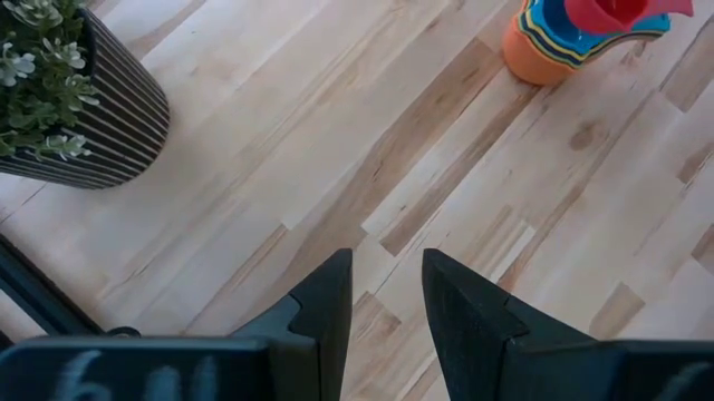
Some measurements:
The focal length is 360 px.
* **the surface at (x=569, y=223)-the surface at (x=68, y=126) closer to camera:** The surface at (x=68, y=126)
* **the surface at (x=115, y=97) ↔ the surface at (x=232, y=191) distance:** 11.9 cm
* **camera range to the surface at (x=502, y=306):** 6.9 cm
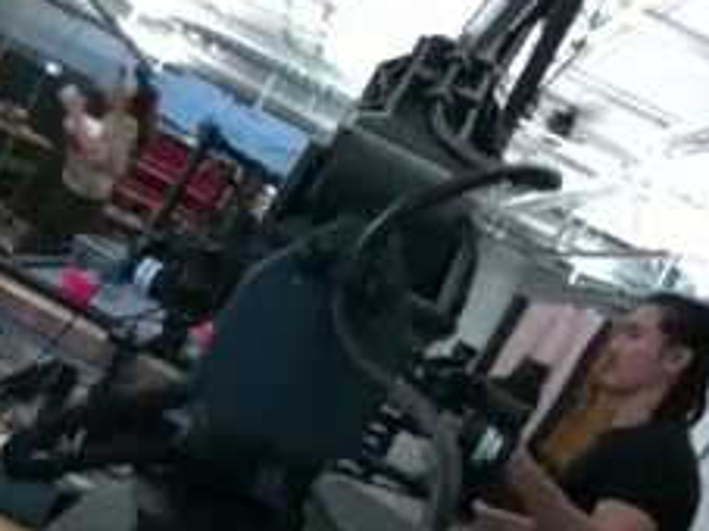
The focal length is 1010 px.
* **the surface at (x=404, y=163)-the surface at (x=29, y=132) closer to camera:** The surface at (x=404, y=163)
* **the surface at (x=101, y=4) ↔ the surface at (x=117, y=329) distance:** 364.5 cm
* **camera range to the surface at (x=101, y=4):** 509.8 cm
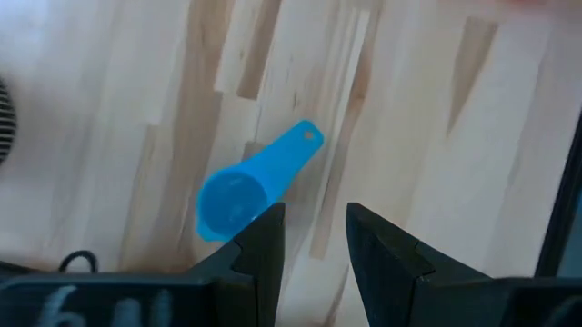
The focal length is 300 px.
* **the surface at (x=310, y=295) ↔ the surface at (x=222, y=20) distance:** 29.1 cm
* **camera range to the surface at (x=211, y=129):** 29.4 cm
